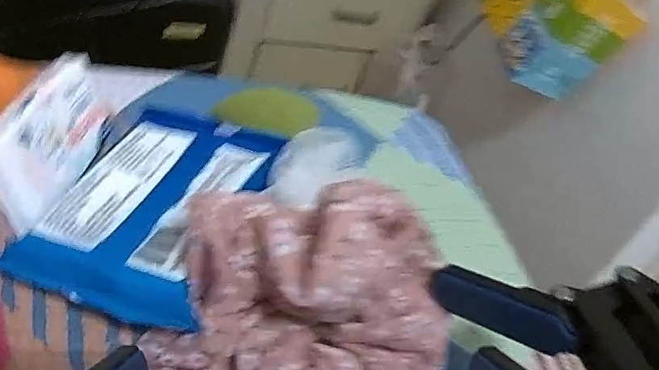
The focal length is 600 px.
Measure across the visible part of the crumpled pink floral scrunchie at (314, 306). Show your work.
Real size ~ 8.7 cm
Edge pixels: (194, 308), (440, 307)
Size in pixels = sqrt((440 - 194)**2 + (308 - 307)**2) = 246 px
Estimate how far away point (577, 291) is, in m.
0.184
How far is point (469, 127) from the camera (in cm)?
111.9
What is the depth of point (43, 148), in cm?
23.1
